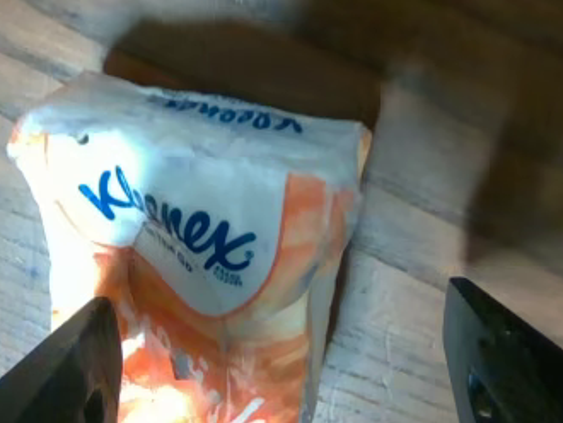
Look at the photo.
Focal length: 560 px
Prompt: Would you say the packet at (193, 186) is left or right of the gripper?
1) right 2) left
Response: 2

